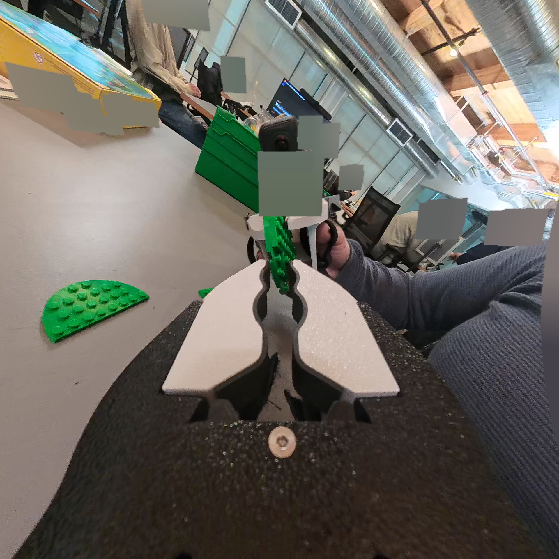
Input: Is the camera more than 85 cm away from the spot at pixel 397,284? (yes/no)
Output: no
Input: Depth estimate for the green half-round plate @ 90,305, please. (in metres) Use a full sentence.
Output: The estimated depth of the green half-round plate @ 90,305 from the camera is 0.15 m.
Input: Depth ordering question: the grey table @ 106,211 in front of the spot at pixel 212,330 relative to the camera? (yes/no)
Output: no
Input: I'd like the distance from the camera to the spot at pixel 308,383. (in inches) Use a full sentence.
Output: The spot at pixel 308,383 sits 3 in from the camera.
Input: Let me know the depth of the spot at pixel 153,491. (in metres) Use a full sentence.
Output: The spot at pixel 153,491 is at a depth of 0.04 m.
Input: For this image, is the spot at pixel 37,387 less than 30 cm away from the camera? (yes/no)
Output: yes
